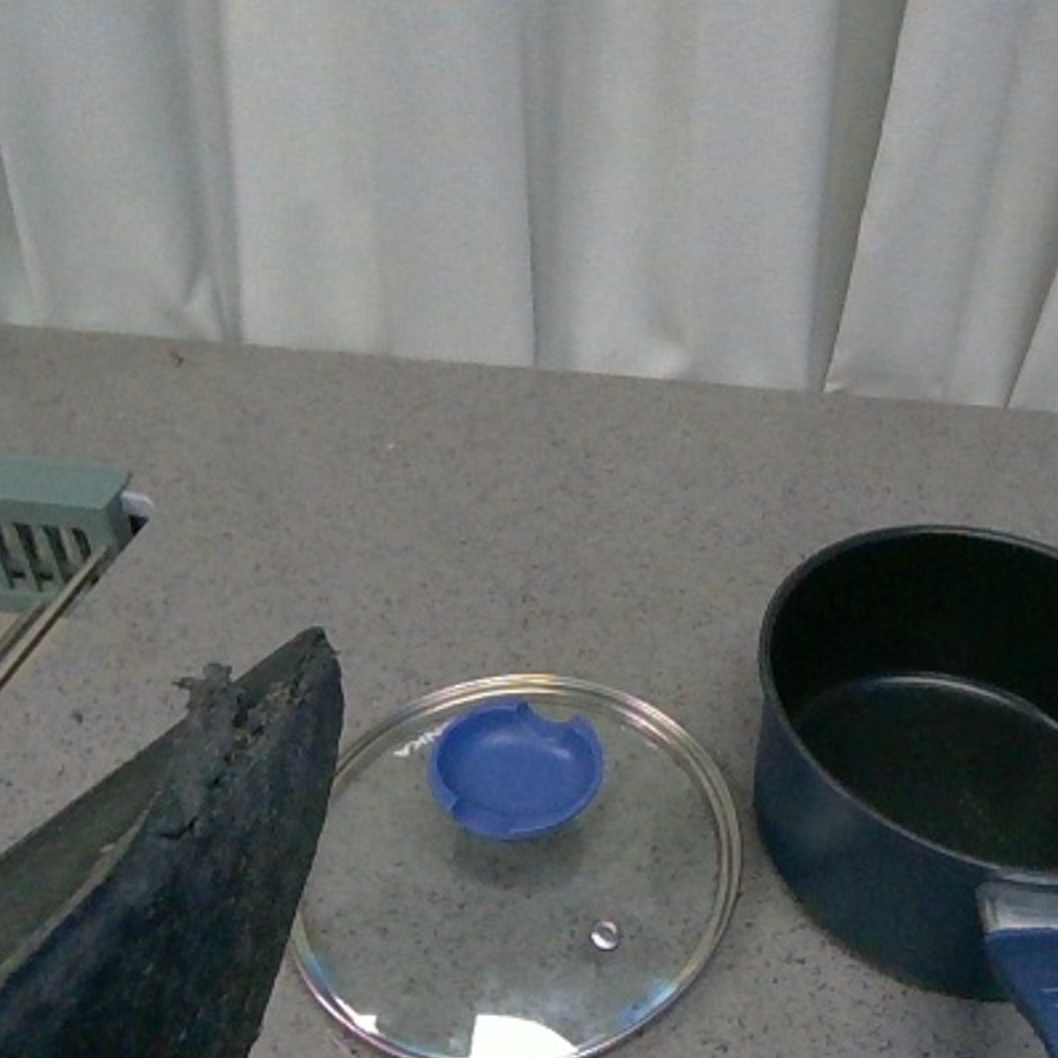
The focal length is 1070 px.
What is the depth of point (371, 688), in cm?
47.1
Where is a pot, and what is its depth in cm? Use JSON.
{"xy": [995, 744], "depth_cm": 45.2}
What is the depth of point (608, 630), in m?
0.51
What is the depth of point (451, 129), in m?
0.64
